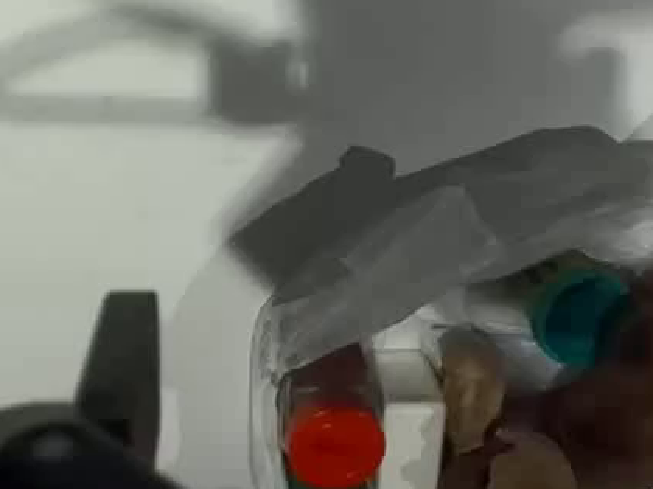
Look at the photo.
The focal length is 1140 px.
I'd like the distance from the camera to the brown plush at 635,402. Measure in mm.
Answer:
The camera is 542 mm from the brown plush at 635,402.
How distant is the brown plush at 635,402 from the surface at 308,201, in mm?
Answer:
They're about 182 mm apart.
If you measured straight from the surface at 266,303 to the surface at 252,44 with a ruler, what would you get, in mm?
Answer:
That's roughly 137 mm.
